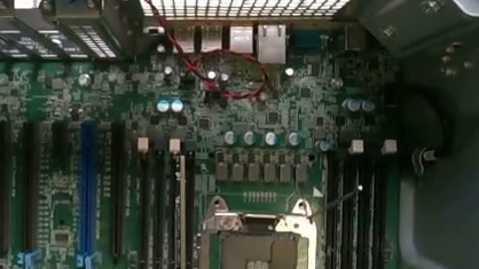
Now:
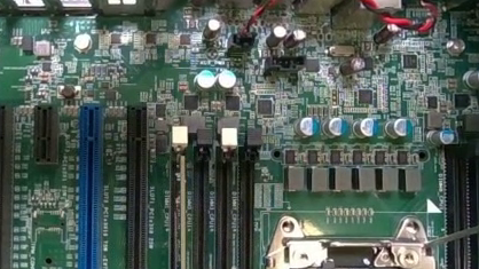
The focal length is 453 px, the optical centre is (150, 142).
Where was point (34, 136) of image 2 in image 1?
[53, 141]
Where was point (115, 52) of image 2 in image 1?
[105, 86]
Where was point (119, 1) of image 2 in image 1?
[105, 55]
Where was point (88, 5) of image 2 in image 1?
[86, 56]
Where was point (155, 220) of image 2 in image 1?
[130, 197]
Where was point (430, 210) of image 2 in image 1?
[315, 194]
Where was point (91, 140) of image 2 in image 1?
[88, 145]
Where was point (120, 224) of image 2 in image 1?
[107, 200]
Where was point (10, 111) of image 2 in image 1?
[37, 125]
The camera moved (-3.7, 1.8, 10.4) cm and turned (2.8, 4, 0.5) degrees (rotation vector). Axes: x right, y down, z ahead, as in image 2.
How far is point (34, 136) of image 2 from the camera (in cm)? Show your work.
Same point in image 1: (53, 141)
Lens distortion: small
Without the rotation = (53, 141) rotated by (-2.8, -4, -0.5) degrees = (19, 164)
Shift in y = 164 − 136 = 28 px
Pixels from centre = 164 − 142 = 22 px
Depth = (focal length × move down − pixels from centre × move ahead) / shift = (453 × 1.8 − 22 × 10.4) / 28 = (815.4 − 228.8) / 28 = 586.6 / 28 = 20.9 cm
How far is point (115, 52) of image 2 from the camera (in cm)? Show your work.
Same point in image 1: (105, 86)
Lens distortion: small
Without the rotation = (105, 86) rotated by (-2.8, -4, -0.5) degrees = (73, 108)
Shift in y = 108 − 52 = 56 px
Pixels from centre = 108 − 142 = -34 px
Depth = (focal length × move down − pixels from centre × move ahead) / shift = (453 × 1.8 − (-34) × 10.4) / 56 = (815.4 − (-353.6)) / 56 = 1169 / 56 = 20.9 cm
